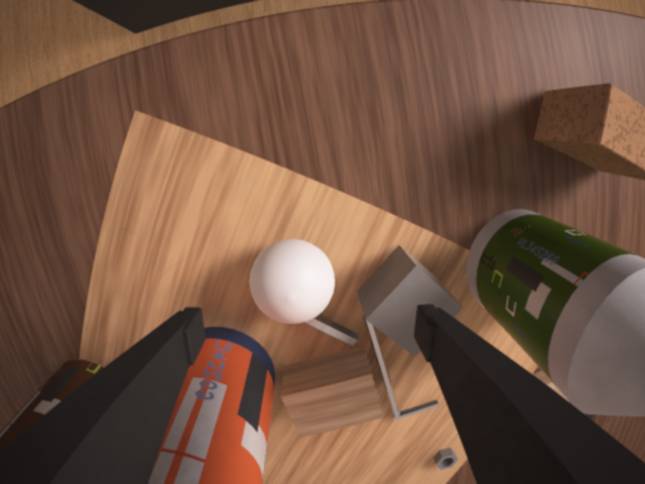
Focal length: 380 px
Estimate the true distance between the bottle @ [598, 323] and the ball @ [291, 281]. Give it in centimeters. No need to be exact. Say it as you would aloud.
thirteen centimetres
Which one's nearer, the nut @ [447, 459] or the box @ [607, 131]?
the box
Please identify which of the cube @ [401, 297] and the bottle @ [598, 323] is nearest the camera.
the bottle
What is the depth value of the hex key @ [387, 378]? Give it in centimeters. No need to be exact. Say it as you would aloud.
twenty-three centimetres
